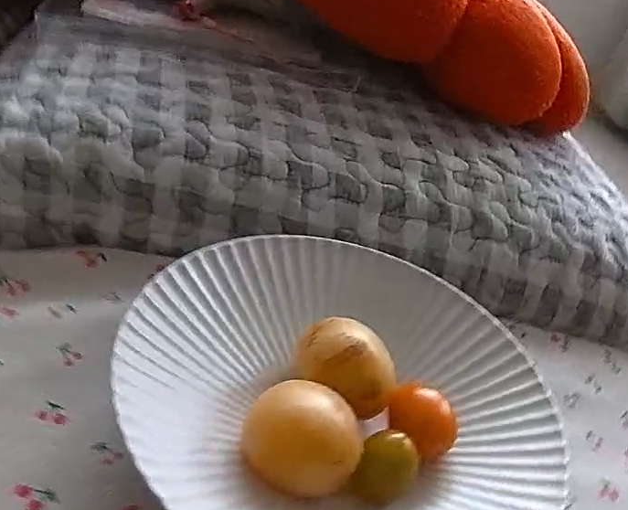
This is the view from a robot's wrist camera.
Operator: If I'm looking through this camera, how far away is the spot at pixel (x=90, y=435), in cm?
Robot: about 27.9 centimetres
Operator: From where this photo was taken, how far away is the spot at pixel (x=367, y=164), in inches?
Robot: about 16.5 inches
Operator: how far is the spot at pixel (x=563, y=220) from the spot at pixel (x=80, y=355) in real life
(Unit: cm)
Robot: about 32.7 centimetres
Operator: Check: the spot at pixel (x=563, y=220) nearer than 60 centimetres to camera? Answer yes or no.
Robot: yes
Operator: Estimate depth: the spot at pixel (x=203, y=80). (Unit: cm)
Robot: about 43.7 centimetres
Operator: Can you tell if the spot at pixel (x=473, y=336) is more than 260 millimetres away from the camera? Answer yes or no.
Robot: yes
